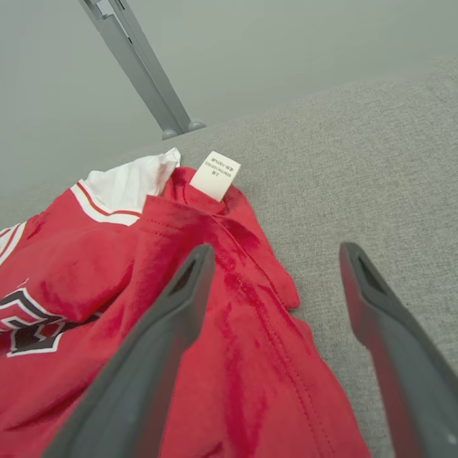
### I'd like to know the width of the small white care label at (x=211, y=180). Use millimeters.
roughly 26 mm

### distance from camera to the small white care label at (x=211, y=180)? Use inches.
The depth is 9 in.

